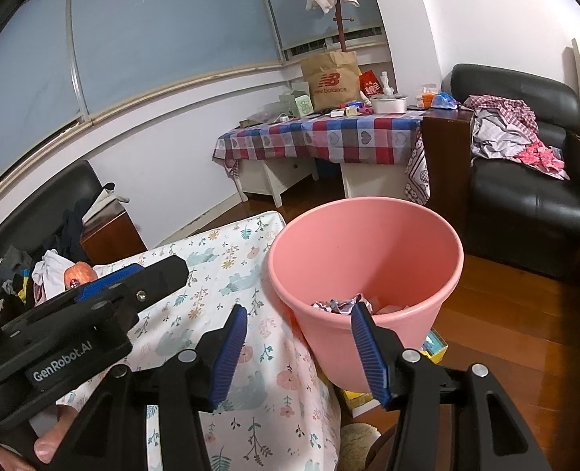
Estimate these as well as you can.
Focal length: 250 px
The straight-line distance between the yellow box at (x=434, y=348) and the point at (x=436, y=123) is 697 mm.
Between the point at (x=249, y=269) and the point at (x=188, y=344), the one closer to the camera is the point at (x=188, y=344).
Looking through the camera, the yellow box at (x=434, y=348) is about 342 mm away.
The straight-line distance between the point at (x=249, y=269) and the point at (x=248, y=85) is 1713 mm.
The camera sees the point at (x=248, y=85) at a depth of 1568 mm.
distance from the point at (x=271, y=167) to the point at (x=337, y=372) is roughly 1346 mm
Along the camera's viewing axis, the point at (x=337, y=372) is 288 mm out.
Between the point at (x=378, y=188) and the point at (x=271, y=167), the one closer to the camera is the point at (x=378, y=188).
